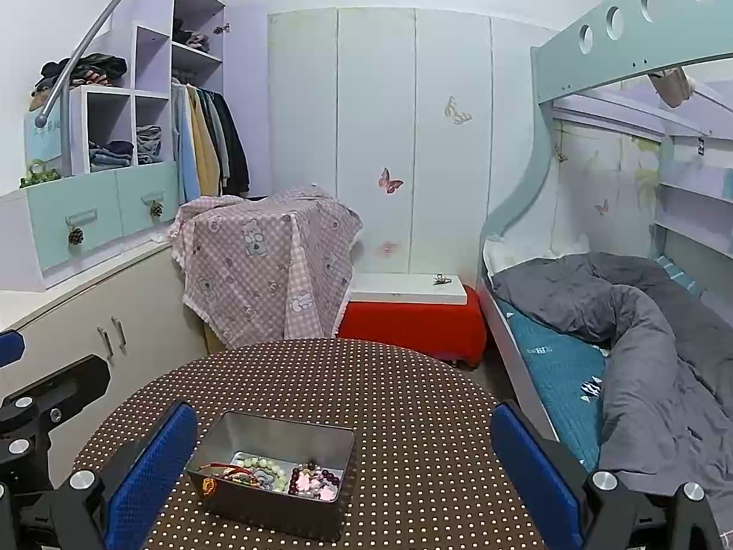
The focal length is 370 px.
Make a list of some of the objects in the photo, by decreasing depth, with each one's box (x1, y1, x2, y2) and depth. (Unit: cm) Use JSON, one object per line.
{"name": "white board", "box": [336, 8, 416, 273], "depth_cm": 173.4}
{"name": "white pillow", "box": [483, 235, 590, 276], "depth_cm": 169.1}
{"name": "hanging clothes", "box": [212, 93, 250, 195], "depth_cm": 167.4}
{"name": "white board", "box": [410, 10, 492, 285], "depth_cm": 166.9}
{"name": "red storage stool", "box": [338, 274, 487, 367], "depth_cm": 164.3}
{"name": "white board", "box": [269, 8, 338, 194], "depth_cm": 155.5}
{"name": "hanging clothes", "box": [186, 85, 221, 196], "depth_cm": 142.1}
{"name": "hanging clothes", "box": [172, 83, 202, 203], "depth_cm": 130.5}
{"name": "pink plaid cloth", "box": [169, 186, 362, 348], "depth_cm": 124.7}
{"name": "gray metal box", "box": [186, 411, 358, 541], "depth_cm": 35.7}

